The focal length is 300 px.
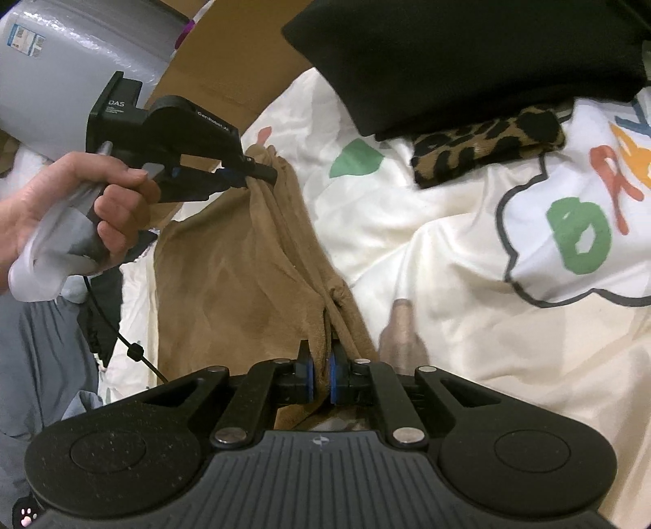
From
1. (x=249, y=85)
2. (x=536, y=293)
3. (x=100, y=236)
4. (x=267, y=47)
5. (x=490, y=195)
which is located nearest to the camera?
(x=536, y=293)

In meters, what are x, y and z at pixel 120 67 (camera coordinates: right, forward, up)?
(-0.435, 0.435, 0.459)

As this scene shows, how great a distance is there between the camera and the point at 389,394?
0.07 m

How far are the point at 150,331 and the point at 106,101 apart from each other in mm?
405

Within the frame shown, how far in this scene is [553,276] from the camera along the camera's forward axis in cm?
10.2

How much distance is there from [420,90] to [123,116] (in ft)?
0.67

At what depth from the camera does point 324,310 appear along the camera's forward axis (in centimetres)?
15.1

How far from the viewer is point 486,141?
12.9 cm

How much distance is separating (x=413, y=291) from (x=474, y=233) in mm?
44

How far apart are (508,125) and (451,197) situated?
0.06m

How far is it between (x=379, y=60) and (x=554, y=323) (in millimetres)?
182

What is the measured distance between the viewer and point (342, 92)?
0.20 metres

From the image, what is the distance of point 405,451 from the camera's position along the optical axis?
5.1 cm

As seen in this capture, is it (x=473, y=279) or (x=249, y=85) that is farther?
(x=249, y=85)

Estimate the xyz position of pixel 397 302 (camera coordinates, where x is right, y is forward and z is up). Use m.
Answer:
(0.042, 0.153, -0.014)

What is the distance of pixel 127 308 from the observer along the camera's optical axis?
0.64m

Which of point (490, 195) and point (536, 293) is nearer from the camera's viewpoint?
point (536, 293)

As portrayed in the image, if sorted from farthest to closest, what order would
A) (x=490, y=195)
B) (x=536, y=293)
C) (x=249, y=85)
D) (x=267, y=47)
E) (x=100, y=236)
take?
(x=249, y=85) > (x=267, y=47) > (x=100, y=236) > (x=490, y=195) > (x=536, y=293)

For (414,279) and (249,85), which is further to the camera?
(249,85)

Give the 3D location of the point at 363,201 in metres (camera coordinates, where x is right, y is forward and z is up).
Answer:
(0.033, 0.211, 0.053)

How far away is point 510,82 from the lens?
11.2 cm

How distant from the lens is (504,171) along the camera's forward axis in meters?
0.13

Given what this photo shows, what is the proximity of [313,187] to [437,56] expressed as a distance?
0.535 ft
